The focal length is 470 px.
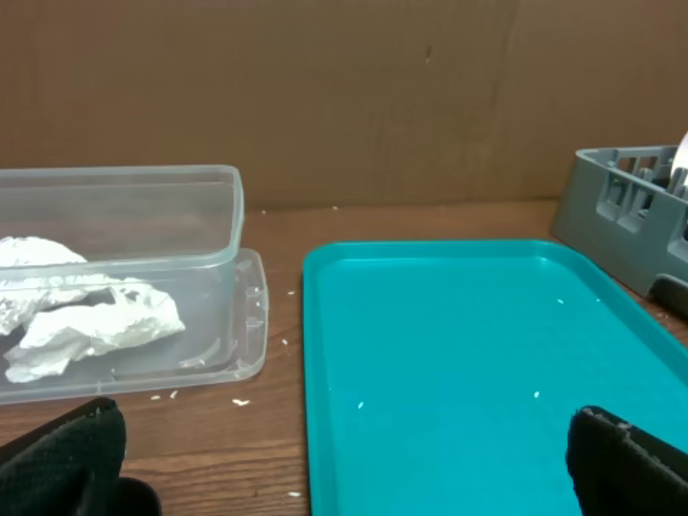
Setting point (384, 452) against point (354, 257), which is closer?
point (384, 452)

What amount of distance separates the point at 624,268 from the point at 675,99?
0.332 metres

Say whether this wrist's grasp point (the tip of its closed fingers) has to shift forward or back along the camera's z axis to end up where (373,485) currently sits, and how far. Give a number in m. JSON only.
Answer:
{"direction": "forward", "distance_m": 0.173}

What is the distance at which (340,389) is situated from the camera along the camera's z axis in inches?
13.16

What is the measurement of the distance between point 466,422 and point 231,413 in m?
0.159

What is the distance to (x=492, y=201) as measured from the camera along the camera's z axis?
67.5 centimetres

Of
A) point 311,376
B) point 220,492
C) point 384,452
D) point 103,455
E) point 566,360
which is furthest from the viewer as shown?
point 566,360

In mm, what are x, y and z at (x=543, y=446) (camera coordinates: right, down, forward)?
(129, 121, 296)

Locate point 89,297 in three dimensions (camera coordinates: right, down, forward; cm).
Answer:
(-17.1, 2.7, 31.3)

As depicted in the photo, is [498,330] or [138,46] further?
[138,46]

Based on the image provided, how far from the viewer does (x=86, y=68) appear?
507 millimetres

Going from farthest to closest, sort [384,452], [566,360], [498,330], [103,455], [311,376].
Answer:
[498,330] → [566,360] → [311,376] → [384,452] → [103,455]

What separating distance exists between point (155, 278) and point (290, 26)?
35.9 cm

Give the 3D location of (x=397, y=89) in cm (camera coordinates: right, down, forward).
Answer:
(6.6, -20.7, 57.2)

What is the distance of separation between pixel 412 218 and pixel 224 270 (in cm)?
36.1

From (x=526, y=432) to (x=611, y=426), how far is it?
25.1 centimetres

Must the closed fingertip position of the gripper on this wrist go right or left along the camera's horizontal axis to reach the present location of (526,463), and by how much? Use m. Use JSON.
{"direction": "right", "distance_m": 0.113}

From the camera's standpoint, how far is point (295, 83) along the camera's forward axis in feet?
1.801

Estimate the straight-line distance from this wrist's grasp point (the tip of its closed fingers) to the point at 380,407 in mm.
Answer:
236

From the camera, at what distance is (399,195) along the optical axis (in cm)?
64.5

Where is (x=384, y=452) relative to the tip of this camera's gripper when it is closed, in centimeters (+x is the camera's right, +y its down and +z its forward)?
(2.5, 8.7, 19.3)

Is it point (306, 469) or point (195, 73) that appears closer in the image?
point (306, 469)

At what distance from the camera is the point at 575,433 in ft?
0.306

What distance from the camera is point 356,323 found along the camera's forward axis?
0.402 metres

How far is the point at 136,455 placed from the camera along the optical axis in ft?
0.926

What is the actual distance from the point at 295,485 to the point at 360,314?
0.565 feet

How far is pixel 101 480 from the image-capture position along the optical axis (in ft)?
0.285
